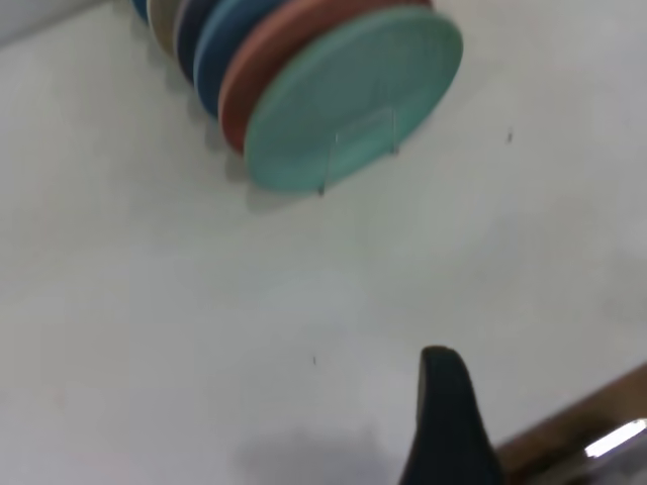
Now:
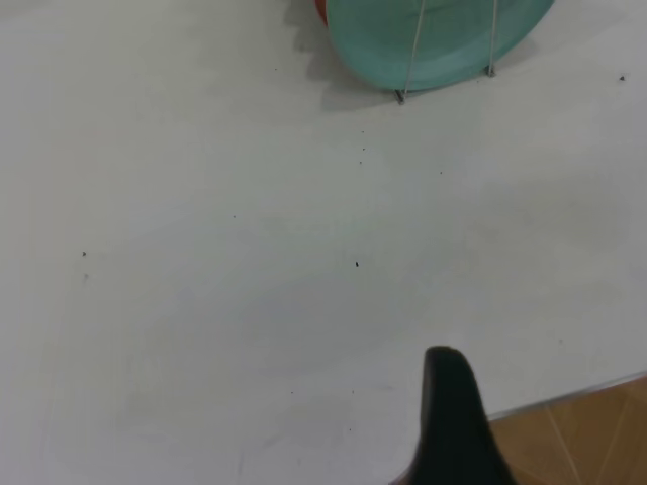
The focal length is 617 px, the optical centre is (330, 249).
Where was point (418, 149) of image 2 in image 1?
[345, 241]
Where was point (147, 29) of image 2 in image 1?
[50, 147]
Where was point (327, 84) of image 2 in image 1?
[247, 184]
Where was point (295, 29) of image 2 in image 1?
[203, 125]
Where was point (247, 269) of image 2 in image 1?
[217, 393]
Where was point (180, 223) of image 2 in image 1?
[143, 359]
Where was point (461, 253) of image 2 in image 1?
[400, 340]
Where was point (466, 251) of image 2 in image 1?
[404, 337]
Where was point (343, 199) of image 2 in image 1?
[288, 306]
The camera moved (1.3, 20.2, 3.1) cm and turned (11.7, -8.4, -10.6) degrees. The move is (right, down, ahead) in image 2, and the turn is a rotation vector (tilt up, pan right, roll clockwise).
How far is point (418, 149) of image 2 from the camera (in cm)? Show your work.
Same point in image 1: (345, 241)
Lens distortion: small
Without the rotation = (345, 241) rotated by (-11.7, 8.4, 10.6) degrees = (427, 380)
Disparity in y = 380 - 149 = 231 px
Pixels from centre = 380 - 249 = 131 px
Depth = (focal length * move down - pixels from centre * move ahead) / disparity = (617 * 20.2 - 131 * 3.1) / 231 = (12463.4 - 406.1) / 231 = 12057.3 / 231 = 52.2 cm
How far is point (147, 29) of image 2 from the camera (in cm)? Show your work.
Same point in image 1: (50, 147)
Lens distortion: small
Without the rotation = (50, 147) rotated by (-11.7, 8.4, 10.6) degrees = (167, 237)
Disparity in y = 237 - 29 = 208 px
Pixels from centre = 237 - 249 = -12 px
Depth = (focal length * move down - pixels from centre * move ahead) / disparity = (617 * 20.2 - (-12) * 3.1) / 208 = (12463.4 - (-37.2)) / 208 = 12500.6 / 208 = 60.1 cm
